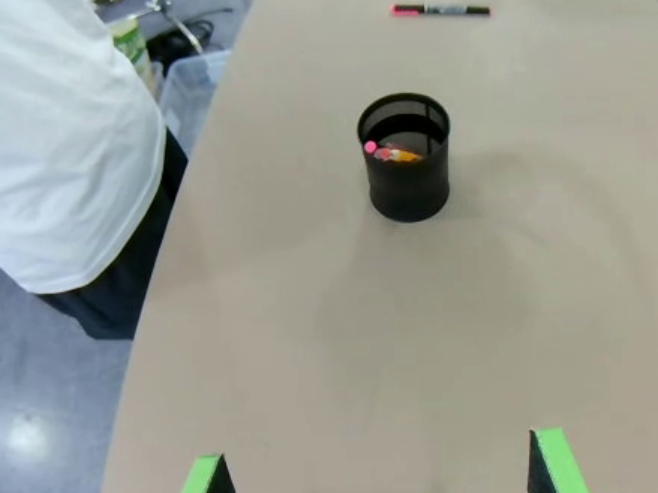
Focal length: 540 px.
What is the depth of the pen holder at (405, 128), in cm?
52.3
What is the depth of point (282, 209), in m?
0.561
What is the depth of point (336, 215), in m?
0.551
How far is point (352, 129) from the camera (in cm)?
59.1
